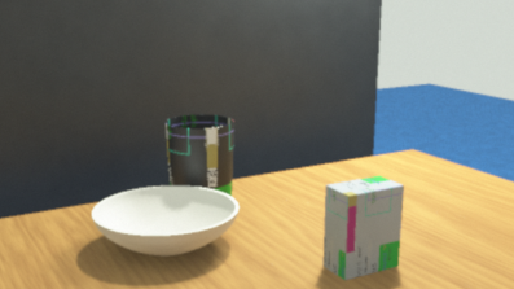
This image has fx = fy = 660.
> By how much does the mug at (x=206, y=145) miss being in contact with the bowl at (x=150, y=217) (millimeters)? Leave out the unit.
22
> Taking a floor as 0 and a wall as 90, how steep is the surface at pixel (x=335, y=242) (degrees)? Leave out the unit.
90
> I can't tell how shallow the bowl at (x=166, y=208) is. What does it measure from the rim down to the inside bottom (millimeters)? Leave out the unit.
47
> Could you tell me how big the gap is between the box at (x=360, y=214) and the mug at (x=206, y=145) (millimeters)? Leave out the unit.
225
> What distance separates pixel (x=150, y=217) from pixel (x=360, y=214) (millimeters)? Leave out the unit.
302
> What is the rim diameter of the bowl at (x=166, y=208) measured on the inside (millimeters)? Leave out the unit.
171
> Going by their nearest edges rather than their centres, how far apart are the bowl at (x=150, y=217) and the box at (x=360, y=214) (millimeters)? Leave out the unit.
112
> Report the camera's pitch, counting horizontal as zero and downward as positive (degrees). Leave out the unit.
14
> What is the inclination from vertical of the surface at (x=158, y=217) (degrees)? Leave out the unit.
56
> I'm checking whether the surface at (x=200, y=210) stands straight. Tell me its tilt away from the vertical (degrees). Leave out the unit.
49
